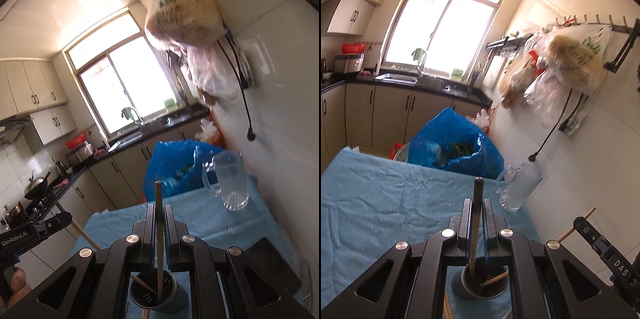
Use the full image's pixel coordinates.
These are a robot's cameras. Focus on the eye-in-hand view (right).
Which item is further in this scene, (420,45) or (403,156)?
(420,45)

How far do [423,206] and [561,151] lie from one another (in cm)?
53.5

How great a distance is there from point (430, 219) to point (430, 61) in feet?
5.996

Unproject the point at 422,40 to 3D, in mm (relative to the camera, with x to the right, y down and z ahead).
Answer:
(-688, -1440, 1289)

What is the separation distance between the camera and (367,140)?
4.086ft

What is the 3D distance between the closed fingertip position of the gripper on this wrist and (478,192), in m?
0.018

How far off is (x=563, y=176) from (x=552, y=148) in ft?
0.449

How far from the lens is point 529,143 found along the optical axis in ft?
2.480

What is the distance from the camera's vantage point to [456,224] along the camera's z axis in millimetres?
88

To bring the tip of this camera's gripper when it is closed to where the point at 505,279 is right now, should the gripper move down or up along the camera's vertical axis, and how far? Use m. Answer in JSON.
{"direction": "down", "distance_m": 0.168}

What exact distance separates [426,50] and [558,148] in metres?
1.786

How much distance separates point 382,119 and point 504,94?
1.115 metres

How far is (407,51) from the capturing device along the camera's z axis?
1.334 metres

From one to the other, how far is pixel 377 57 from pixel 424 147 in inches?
61.55

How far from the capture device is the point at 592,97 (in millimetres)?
417

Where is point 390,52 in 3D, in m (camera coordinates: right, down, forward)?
(-1.098, -1.337, 1.266)

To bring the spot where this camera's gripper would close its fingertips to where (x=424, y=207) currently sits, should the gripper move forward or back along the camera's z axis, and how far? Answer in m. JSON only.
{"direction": "forward", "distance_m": 0.236}

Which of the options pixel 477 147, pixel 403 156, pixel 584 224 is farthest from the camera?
pixel 403 156

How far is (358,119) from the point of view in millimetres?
1086

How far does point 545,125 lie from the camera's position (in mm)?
583

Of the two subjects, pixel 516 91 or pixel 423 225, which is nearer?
pixel 423 225

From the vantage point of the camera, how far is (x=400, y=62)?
1.387m

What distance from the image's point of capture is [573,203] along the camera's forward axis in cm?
44.9

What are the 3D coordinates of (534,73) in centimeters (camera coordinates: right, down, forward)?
(30.3, -48.1, 70.1)

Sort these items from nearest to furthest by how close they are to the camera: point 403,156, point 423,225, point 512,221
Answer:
point 423,225, point 512,221, point 403,156

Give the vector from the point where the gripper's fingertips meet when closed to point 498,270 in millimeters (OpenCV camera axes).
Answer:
(35, 158, 85)
